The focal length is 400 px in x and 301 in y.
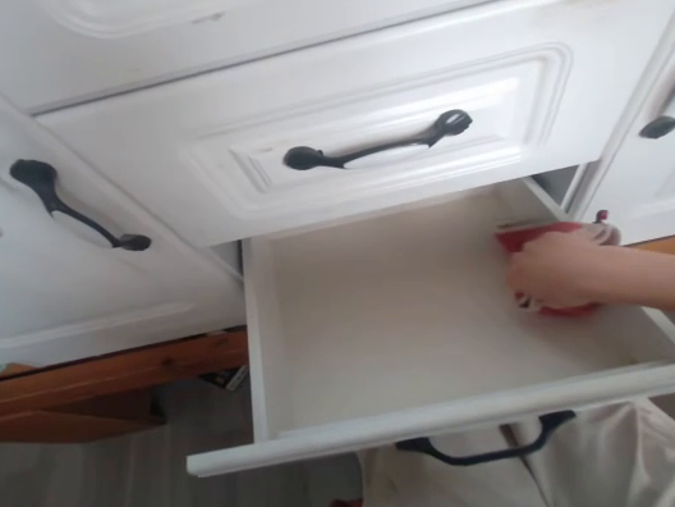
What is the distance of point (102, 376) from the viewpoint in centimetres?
66.6

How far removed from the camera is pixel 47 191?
262 mm

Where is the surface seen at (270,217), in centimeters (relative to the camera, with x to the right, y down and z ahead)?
(-6.2, -4.7, 36.6)

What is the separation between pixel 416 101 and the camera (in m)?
0.256

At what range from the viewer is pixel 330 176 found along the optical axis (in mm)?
315

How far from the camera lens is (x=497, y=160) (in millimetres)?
336

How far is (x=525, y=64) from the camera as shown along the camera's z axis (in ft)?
0.792

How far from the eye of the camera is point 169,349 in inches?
26.02

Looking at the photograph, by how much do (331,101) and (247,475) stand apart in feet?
3.490

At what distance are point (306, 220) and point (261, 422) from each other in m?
0.236

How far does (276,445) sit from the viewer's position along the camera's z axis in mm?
278

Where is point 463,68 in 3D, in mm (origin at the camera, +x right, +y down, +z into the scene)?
(81, -158, 236)

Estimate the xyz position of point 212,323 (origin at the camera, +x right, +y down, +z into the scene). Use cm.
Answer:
(-18.0, 13.0, 59.8)

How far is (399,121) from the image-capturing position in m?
0.268

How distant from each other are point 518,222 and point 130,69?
44.9cm

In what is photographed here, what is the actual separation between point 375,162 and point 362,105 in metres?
0.051
